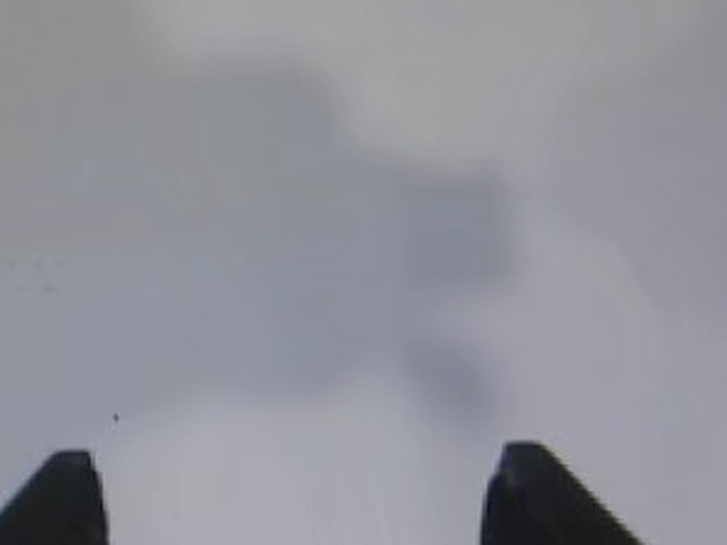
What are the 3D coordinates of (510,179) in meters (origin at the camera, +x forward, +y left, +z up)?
(0.236, -0.029, 0.018)

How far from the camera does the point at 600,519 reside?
4.03 inches

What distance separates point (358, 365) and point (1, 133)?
82 millimetres

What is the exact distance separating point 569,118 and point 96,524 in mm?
155

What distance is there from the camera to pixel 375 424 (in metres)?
0.231

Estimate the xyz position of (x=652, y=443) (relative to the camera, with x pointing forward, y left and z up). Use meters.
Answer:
(0.235, -0.055, -0.033)

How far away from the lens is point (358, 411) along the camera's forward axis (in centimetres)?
23.0

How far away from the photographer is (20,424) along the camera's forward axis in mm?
224

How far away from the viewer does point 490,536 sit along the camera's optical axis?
4.51 inches

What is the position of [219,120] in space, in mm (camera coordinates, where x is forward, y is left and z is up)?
(232, 28, 30)

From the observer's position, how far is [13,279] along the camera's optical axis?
22.6 cm

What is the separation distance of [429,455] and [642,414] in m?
0.042

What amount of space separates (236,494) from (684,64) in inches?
4.78

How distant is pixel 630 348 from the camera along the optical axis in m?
0.236

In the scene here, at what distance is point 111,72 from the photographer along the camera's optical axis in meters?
0.230

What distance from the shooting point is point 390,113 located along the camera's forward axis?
235 millimetres

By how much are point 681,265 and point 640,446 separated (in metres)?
0.036
